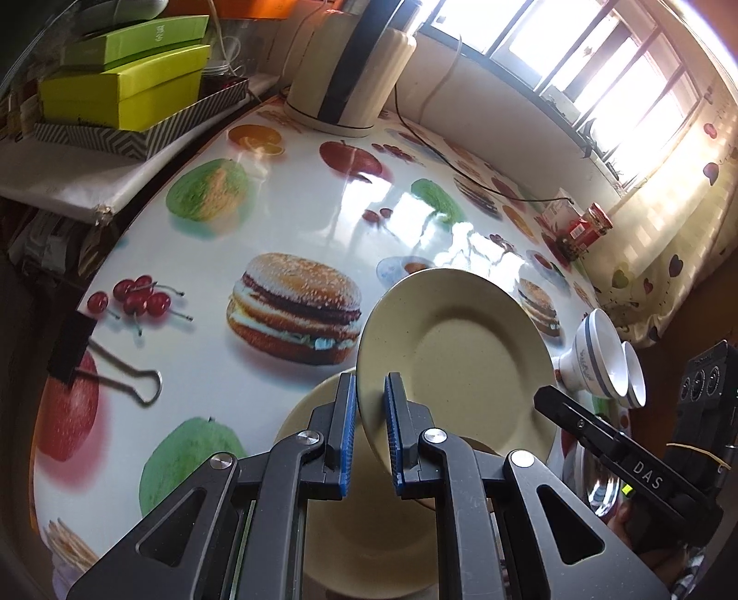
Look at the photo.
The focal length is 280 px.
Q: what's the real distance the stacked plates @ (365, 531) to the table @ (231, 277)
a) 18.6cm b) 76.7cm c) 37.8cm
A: a
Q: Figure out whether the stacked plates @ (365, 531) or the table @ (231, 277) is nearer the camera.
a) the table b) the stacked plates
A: b
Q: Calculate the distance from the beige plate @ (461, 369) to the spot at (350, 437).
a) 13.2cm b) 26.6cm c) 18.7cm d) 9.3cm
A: d
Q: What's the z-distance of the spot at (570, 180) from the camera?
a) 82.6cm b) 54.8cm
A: b
